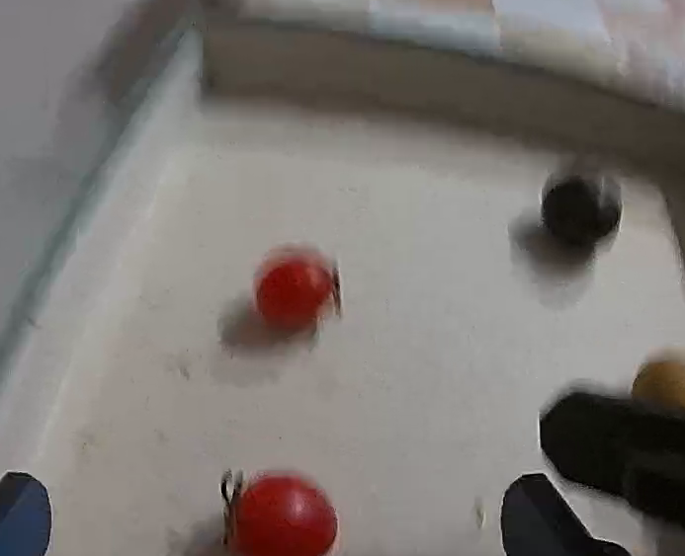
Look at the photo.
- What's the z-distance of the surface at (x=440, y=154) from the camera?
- Its depth is about 8.5 inches.
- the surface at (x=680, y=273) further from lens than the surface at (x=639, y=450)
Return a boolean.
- true
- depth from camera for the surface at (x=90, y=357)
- The depth is 6.1 inches.
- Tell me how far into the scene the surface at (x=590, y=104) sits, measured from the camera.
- 8.4 inches, roughly.
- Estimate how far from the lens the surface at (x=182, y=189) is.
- 7.8 inches.
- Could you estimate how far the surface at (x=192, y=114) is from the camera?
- 8.5 inches.
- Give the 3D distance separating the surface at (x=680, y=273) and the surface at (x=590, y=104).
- I get 2.8 inches.
